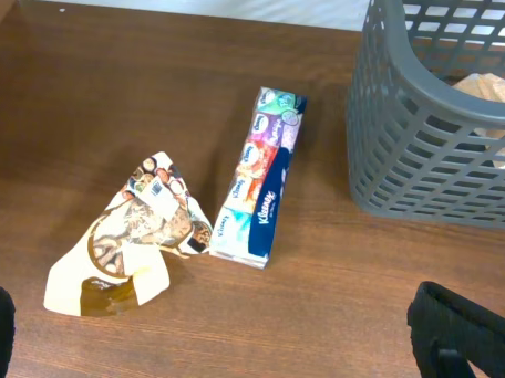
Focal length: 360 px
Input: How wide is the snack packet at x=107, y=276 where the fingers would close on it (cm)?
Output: 11.9 cm
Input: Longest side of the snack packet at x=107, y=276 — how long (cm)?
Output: 19.3 cm
